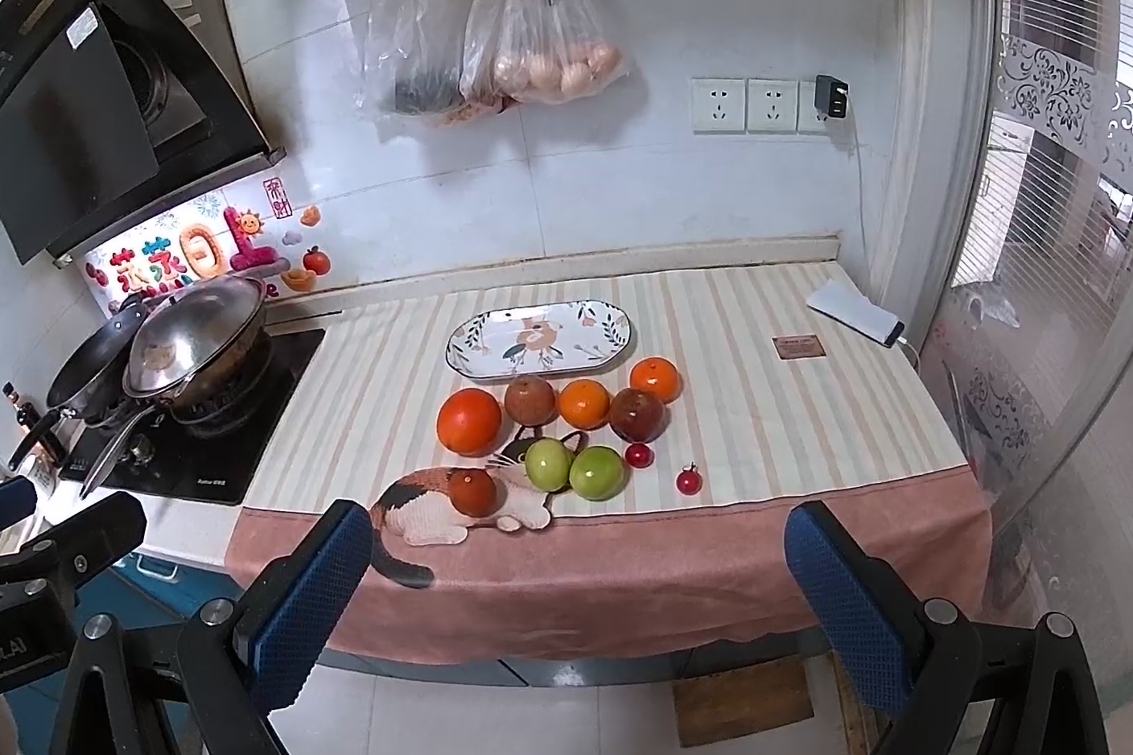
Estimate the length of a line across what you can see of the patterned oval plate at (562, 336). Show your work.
True size ≈ 27.8 cm
Endpoints: (446, 349), (630, 331)
Apparent size = sqrt((630 - 446)^2 + (349 - 331)^2) = 185 px
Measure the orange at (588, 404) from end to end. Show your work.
True size ≈ 6.2 cm
Endpoints: (558, 404), (609, 404)
Apparent size = 609 - 558 = 51 px
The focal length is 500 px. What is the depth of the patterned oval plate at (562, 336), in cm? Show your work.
Depth = focal length * true size / apparent size = 500 * 27.8 / 185 = 75.1 cm
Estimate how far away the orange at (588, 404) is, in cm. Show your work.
Depth = focal length * true size / apparent size = 500 * 6.2 / 51 = 60.8 cm
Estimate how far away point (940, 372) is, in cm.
71.8
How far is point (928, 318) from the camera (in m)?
0.726
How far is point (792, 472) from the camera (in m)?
0.531
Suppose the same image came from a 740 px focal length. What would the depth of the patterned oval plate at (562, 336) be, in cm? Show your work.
Depth = focal length * true size / apparent size = 740 * 27.8 / 185 = 111.2 cm
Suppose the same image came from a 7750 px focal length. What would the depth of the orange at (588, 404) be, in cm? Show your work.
Depth = focal length * true size / apparent size = 7750 * 6.2 / 51 = 942.2 cm
